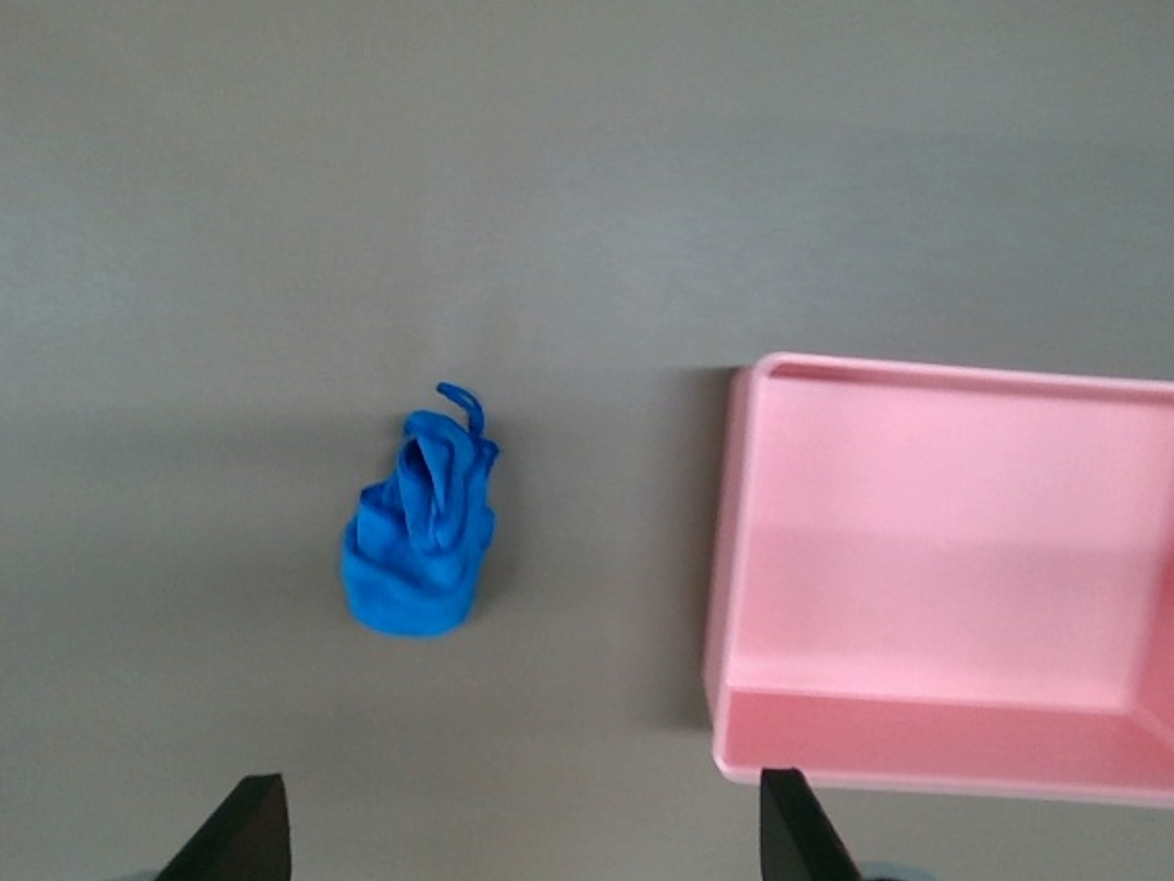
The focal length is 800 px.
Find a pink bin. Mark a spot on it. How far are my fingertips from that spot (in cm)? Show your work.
Where the fingertips would meet: pixel (524, 784), depth ≈ 16.4 cm
Pink bin: pixel (974, 588), depth ≈ 53.2 cm
Ahead = object depth − fingertip depth = 53.2 − 16.4 = 36.8 cm
Right of the fingertips ≈ 27.6 cm
Down from the fingertips ≈ 0.4 cm
Total distance = √(ahead² + right² + down²) = √(36.8² + 27.6² + 0.4²) = 46.0 cm
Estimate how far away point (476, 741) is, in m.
0.56
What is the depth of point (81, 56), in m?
0.47
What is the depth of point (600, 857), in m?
0.57
